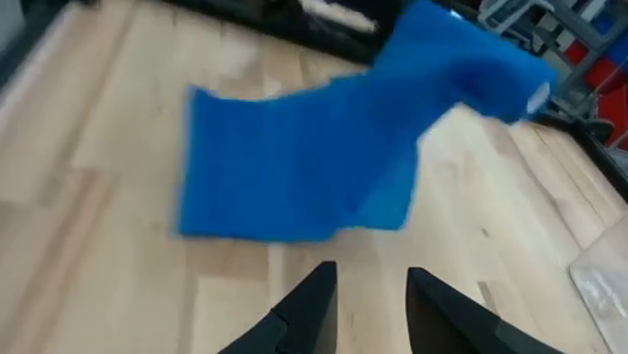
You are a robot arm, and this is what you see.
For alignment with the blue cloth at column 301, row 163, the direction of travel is left.
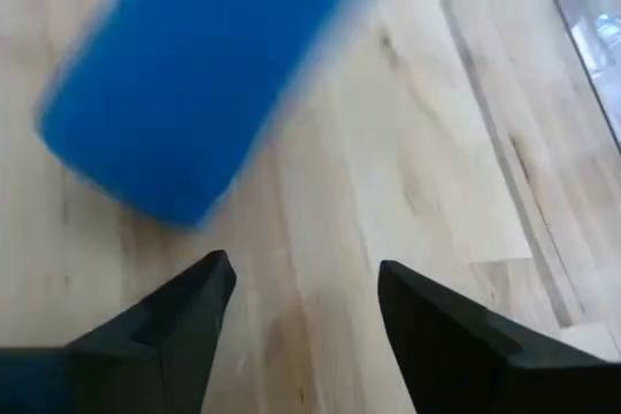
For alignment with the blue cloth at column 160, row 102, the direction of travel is left.
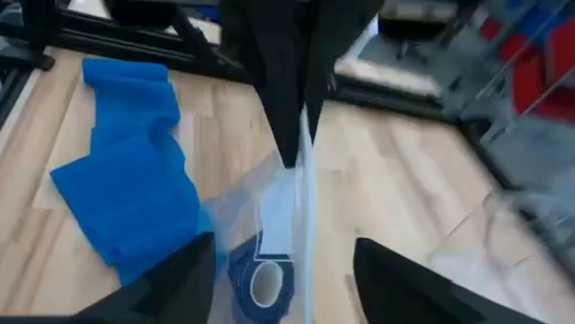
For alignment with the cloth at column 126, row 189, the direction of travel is left.
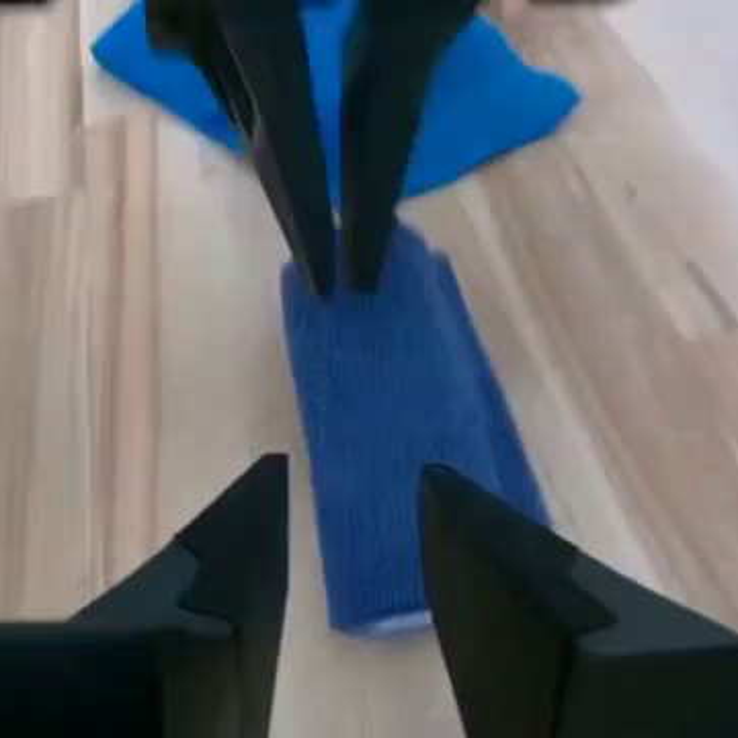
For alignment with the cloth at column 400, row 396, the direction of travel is right.
